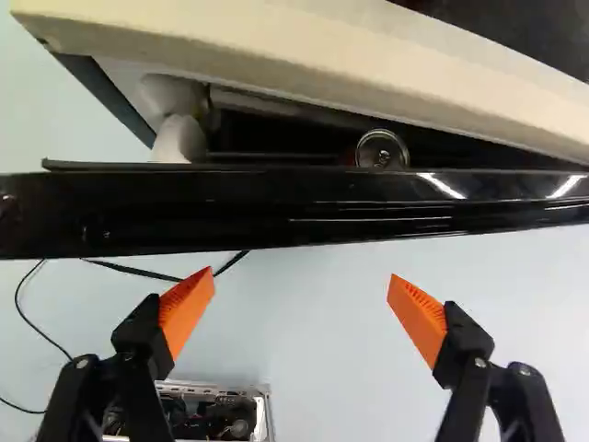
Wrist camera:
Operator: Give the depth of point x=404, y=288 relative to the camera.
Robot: 0.16 m
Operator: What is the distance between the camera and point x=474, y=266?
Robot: 1.12 m
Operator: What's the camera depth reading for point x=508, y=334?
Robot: 1.14 m
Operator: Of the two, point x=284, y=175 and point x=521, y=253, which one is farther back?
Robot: point x=521, y=253
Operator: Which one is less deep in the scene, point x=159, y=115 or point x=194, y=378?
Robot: point x=159, y=115
